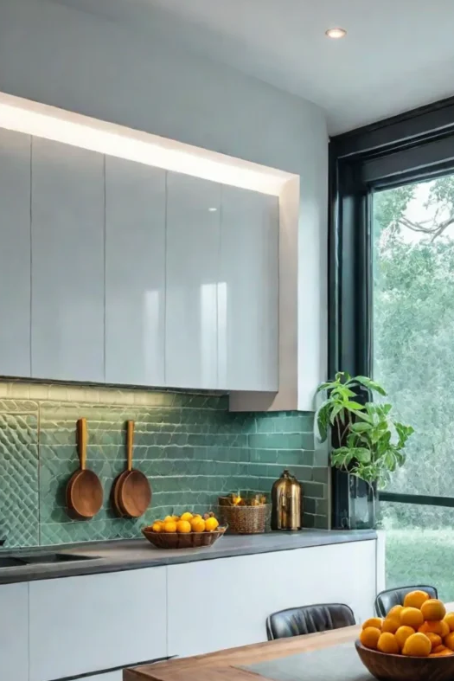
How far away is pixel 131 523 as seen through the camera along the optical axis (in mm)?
4149

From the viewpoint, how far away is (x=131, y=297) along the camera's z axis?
12.3ft

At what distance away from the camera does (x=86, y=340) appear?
11.8ft

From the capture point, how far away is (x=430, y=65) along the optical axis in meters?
3.88

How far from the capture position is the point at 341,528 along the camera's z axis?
14.3 feet

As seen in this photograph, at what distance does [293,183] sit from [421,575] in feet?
6.57

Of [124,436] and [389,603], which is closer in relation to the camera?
[389,603]

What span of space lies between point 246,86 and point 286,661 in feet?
9.17

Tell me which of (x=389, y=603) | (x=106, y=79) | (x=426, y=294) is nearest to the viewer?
(x=389, y=603)

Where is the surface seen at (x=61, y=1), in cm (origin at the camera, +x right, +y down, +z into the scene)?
(-63, -129, 345)

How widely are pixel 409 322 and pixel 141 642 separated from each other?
201 centimetres

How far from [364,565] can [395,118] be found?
218cm

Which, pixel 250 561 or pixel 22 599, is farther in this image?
pixel 250 561

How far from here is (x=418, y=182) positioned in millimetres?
4417

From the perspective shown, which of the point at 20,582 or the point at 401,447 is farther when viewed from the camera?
the point at 401,447

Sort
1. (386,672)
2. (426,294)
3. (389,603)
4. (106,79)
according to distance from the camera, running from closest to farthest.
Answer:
(386,672)
(389,603)
(106,79)
(426,294)

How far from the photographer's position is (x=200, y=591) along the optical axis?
3.55m

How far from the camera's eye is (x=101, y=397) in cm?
407

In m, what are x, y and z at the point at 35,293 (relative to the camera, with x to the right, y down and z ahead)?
(-0.73, -0.18, 3.44)

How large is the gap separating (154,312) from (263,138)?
1.03 metres

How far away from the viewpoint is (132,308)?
12.3ft

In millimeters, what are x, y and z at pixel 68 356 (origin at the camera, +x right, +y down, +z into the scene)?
(-623, 62, 3534)

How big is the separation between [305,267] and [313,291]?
0.13 metres
